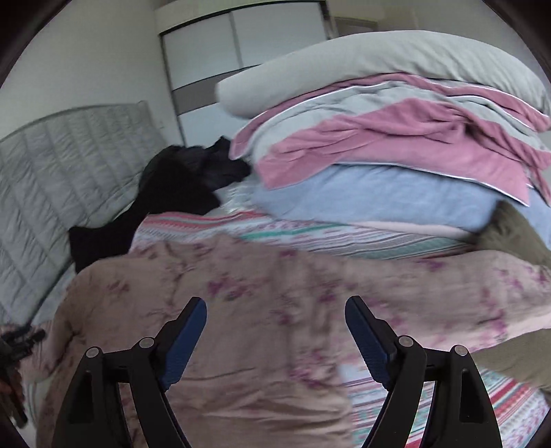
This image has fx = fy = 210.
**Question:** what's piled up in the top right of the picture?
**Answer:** a stack of folded bedding

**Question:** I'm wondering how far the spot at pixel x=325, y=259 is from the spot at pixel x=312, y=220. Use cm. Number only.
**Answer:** 15.0

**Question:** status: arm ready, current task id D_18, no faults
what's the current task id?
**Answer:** the current task id is D_18.

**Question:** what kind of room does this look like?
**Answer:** a bedroom

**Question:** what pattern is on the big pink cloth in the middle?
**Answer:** a floral print

